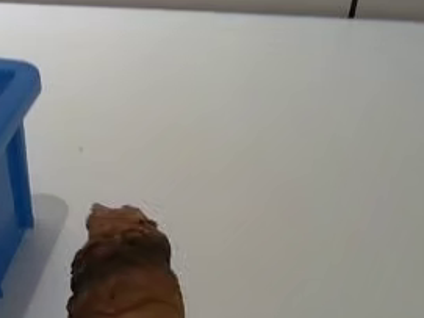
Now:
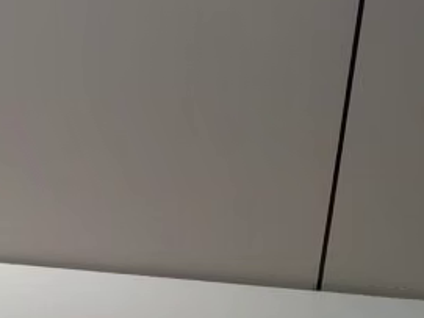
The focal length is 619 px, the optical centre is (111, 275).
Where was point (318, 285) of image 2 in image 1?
[351, 12]
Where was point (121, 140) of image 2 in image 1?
out of view
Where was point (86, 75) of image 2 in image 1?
out of view
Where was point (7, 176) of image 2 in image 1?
out of view
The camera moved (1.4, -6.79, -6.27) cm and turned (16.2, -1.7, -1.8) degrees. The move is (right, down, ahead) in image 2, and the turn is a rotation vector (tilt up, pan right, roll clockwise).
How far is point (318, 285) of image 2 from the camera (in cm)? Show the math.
In image 1: (351, 12)
Lens distortion: small
With the camera's turn undone = (351, 12) rotated by (-16.2, 1.7, 1.8) degrees = (359, 206)
Parallax in y = 206 - 285 = -79 px
Pixels from centre = 206 - 275 = -69 px
Depth = (focal length * move down - pixels from centre * move ahead) / parallax = (619 * (-6.79) - (-69) * (-6.27)) / (-79) = (-4203.01 - 432.63) / (-79) = -4635.64 / (-79) = 58.7 cm
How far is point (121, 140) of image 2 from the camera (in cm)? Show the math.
In image 1: out of view, so can't triangulate
Depth ≈ 55.8 cm
